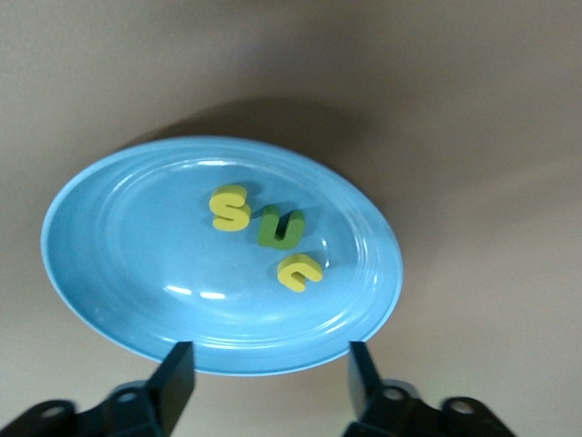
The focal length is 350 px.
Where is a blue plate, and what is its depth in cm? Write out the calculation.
Location: (119, 246)
Edges: (48, 210), (397, 300)
Size in the image = sqrt((397 - 48)^2 + (300 - 210)^2) = 360 px
Real size: about 18.5 cm
Distance from the camera = focal length * real size / size in the image = 350 * 18.5 / 360 = 18.0 cm
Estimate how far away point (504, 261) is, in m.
0.22
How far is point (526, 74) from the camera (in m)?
0.15
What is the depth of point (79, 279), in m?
0.20
